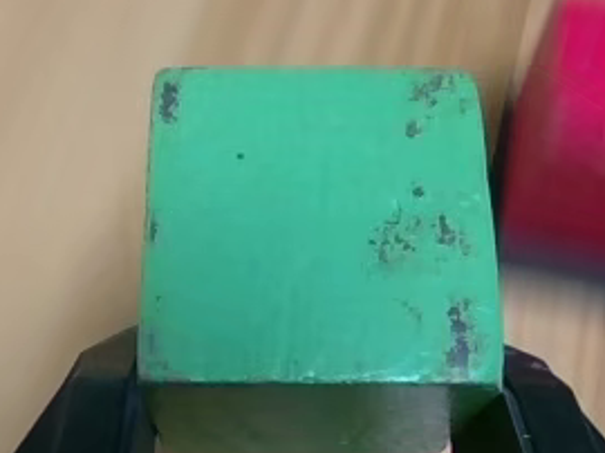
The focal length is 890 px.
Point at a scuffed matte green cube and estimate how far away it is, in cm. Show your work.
Position in the image: (321, 227)
Opposite edges: (144, 263), (498, 263)
Span in the image = 498 − 144 = 354 px
Actual span ≈ 3.8 cm
Distance from the camera = focal length × actual span / span in the image = 890 × 3.8 / 354 = 9.6 cm
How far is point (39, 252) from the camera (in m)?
0.18
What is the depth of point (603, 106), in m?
0.15
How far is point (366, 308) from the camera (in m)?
0.09
